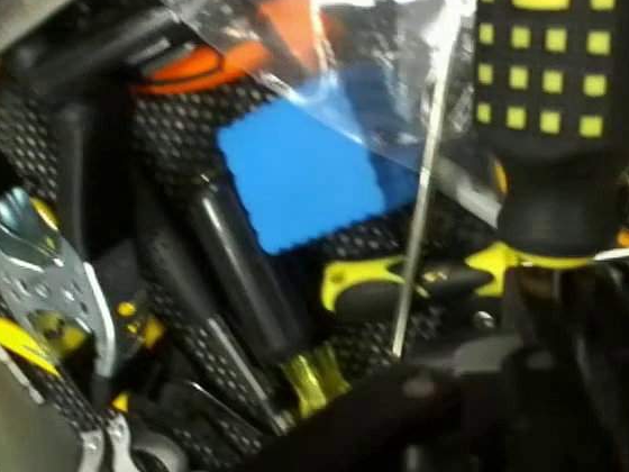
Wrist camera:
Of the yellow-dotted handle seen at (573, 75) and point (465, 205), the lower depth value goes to the yellow-dotted handle seen at (573, 75).
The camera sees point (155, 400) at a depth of 38.5 cm.
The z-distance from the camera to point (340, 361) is 33.4 cm.
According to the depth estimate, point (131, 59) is 33.3 cm from the camera.
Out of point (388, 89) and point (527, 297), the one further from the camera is point (388, 89).
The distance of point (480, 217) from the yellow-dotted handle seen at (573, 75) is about 16.0 cm.
